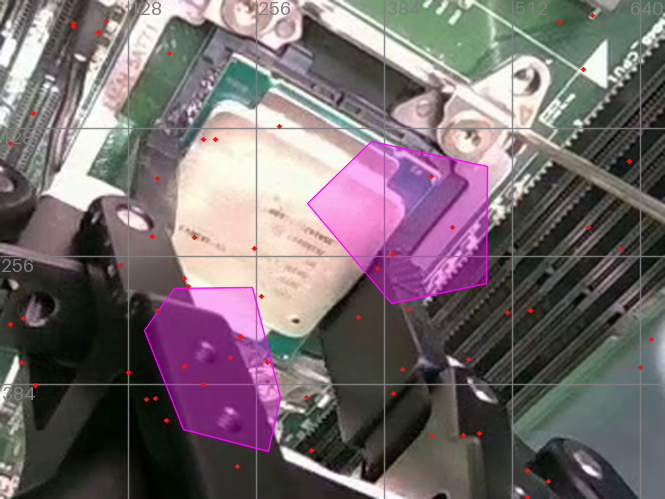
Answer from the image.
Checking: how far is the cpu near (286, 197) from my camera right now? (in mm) Roughly 143 millimetres.
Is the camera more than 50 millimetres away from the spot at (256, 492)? yes
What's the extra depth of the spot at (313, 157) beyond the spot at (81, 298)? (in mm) The spot at (313, 157) is farther by 35 millimetres.
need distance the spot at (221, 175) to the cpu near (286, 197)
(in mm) Close to 12 millimetres.
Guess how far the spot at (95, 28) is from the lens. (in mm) Roughly 131 millimetres from the viewpoint.
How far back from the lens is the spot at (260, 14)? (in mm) Estimated at 130 millimetres.
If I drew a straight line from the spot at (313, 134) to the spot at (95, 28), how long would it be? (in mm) ~43 millimetres
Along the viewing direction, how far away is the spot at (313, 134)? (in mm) 141 millimetres from the camera.
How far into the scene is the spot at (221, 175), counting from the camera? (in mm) 140 millimetres from the camera.
